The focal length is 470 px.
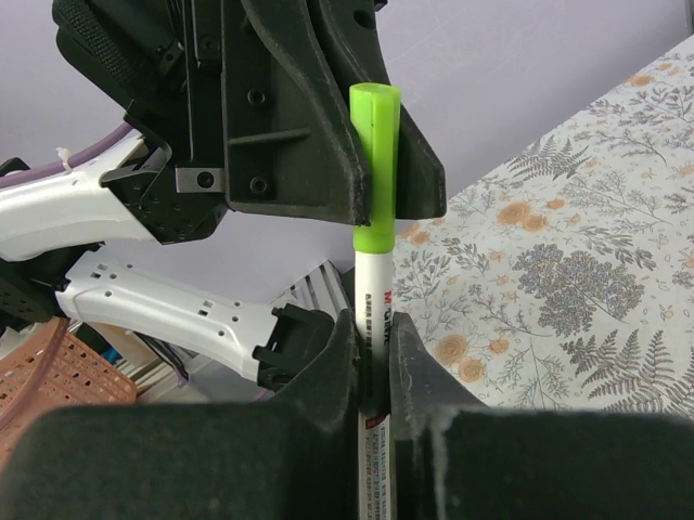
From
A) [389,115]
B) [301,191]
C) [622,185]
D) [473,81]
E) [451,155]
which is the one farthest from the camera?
[451,155]

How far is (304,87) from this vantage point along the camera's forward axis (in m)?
0.125

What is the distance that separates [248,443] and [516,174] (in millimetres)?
703

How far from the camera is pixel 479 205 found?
2.199 feet

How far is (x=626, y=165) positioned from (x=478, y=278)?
238 mm

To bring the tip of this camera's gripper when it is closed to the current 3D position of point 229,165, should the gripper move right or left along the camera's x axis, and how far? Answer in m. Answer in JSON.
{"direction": "left", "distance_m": 0.050}

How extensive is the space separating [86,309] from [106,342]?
0.551 metres

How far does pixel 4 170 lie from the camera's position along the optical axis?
1.328 feet

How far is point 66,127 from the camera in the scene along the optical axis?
61.9 cm

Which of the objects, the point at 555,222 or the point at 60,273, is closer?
the point at 60,273

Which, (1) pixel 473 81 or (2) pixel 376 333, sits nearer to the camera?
(2) pixel 376 333

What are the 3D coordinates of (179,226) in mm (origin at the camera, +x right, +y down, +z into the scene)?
(-105, -21, 304)

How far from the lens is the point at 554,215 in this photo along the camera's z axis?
0.574 meters

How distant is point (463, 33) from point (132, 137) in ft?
1.672

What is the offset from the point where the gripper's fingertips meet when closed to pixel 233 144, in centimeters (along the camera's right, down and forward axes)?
(-4.8, -5.9, 1.1)

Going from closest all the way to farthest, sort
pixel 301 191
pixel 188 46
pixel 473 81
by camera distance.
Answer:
pixel 301 191 < pixel 188 46 < pixel 473 81

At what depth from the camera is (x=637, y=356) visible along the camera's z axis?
0.395 metres

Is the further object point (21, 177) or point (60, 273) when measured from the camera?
point (60, 273)

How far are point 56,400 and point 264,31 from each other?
2.238ft

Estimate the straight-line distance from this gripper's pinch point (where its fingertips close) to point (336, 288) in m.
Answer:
0.572

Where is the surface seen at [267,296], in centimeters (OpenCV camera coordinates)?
(-13.1, 6.1, 79.7)

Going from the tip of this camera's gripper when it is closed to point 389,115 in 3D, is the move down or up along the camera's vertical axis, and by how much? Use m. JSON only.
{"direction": "up", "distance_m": 0.054}

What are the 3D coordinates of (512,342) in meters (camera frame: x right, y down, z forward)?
(0.173, 0.087, 0.478)

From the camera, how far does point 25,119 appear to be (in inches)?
23.89

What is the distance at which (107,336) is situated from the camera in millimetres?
853

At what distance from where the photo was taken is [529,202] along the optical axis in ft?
2.019

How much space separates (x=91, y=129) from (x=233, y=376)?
386 millimetres
